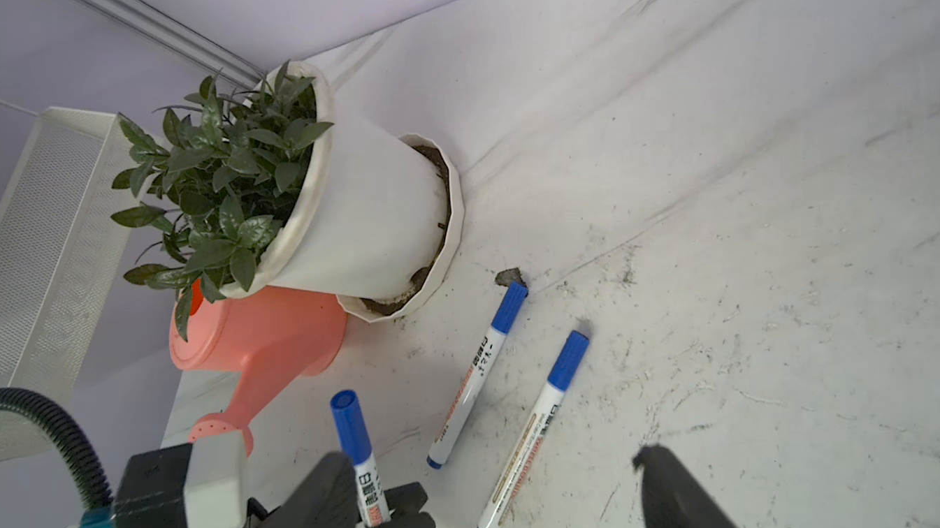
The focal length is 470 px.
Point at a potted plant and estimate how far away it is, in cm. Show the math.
Location: (305, 204)
Endpoints: (258, 87), (294, 287)
Span in pixels = sqrt((294 - 258)^2 + (287 - 87)^2) = 203 px
Actual span ≈ 13.3 cm
Depth = focal length * actual span / span in pixels = 470 * 13.3 / 203 = 30.8 cm
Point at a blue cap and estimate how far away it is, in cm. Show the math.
Location: (571, 355)
Endpoints: (555, 387), (582, 334)
Span in pixels = sqrt((582 - 555)^2 + (387 - 334)^2) = 59 px
Actual span ≈ 3.5 cm
Depth = focal length * actual span / span in pixels = 470 * 3.5 / 59 = 27.9 cm
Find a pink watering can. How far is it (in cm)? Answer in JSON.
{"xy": [272, 334], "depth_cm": 39.6}
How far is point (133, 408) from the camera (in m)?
0.63
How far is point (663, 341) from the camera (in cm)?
27.6
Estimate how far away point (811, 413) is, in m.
0.23
